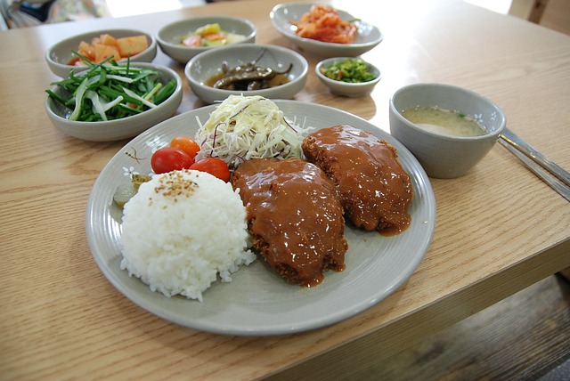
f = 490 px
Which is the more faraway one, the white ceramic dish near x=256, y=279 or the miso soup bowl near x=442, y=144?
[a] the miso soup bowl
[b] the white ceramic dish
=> a
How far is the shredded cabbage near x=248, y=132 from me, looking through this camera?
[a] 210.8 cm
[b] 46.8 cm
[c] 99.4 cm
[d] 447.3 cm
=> b
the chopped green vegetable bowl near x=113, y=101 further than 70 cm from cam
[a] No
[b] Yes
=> a
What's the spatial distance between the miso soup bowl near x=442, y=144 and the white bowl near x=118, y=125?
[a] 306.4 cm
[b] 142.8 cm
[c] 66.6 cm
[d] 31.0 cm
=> d
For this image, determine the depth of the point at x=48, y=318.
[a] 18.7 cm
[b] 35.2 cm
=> b
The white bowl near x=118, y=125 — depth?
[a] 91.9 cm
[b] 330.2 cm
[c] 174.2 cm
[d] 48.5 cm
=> d
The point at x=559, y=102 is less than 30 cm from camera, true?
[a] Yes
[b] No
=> b
